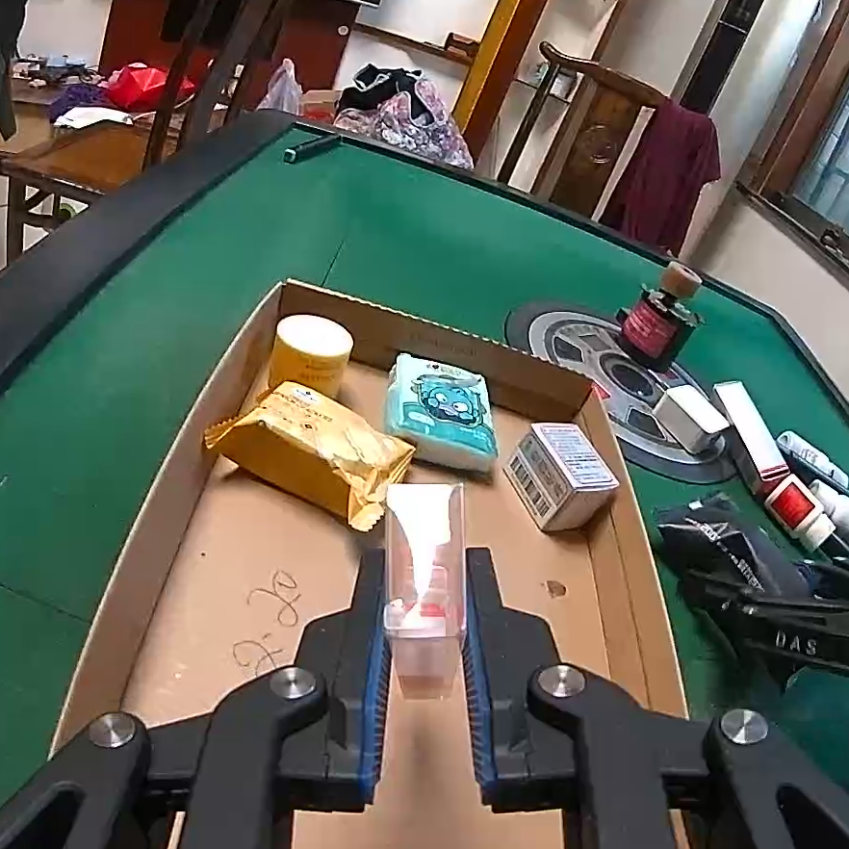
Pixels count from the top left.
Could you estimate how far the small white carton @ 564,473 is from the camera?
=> 284 millimetres
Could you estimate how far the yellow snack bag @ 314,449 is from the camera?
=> 239 millimetres
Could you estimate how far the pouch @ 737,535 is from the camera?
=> 280 millimetres
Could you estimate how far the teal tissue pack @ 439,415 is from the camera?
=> 305 millimetres
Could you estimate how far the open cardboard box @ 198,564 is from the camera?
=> 213 millimetres
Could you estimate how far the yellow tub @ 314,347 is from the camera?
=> 287 millimetres
